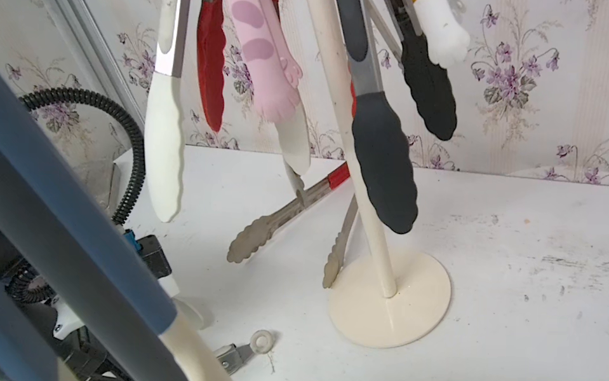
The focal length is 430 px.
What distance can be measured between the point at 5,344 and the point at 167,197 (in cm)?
19.8

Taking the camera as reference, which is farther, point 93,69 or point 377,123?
point 93,69

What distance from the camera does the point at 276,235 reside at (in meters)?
0.610

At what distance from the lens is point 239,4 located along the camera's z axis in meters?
0.276

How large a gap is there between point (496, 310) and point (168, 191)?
32.2 cm

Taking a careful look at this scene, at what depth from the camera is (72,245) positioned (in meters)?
0.122

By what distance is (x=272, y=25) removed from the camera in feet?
0.960

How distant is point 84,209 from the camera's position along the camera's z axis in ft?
0.381

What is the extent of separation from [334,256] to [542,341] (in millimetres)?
243

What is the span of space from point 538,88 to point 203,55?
449 mm

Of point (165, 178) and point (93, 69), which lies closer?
point (165, 178)

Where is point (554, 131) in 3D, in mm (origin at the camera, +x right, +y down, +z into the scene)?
(356, -79, 564)

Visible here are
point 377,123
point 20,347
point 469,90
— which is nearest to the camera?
point 20,347

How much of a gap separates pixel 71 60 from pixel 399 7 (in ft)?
2.595

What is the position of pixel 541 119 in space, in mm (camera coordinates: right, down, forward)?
(337, -94, 569)

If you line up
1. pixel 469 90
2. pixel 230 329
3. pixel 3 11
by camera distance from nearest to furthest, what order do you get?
pixel 230 329 → pixel 469 90 → pixel 3 11

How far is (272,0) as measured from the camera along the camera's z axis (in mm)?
303

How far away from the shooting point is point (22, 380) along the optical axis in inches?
4.75

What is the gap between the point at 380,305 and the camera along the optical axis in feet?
1.484

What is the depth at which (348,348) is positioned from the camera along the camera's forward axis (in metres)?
0.424

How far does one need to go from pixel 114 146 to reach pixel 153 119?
2.434 feet

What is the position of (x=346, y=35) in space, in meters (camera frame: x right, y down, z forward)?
(0.027, -0.081, 0.255)

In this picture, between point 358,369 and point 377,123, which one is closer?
point 377,123
